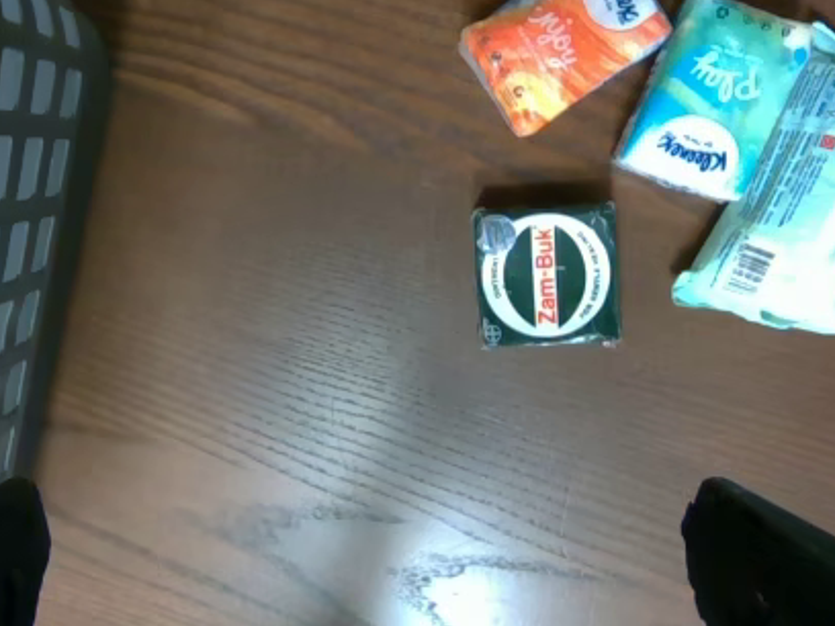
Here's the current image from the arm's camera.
Suppose someone pokes the green Zam-Buk tin at x=547, y=250 so it slides left in the picture; does it go toward the centre or away from the centre of the frame?
Toward the centre
Gripper shoves the orange Kleenex pack sideways, camera view: which way does it go, right or left?
Right
Would the test x > width / 2 evaluate to true for the orange Kleenex pack?
Yes
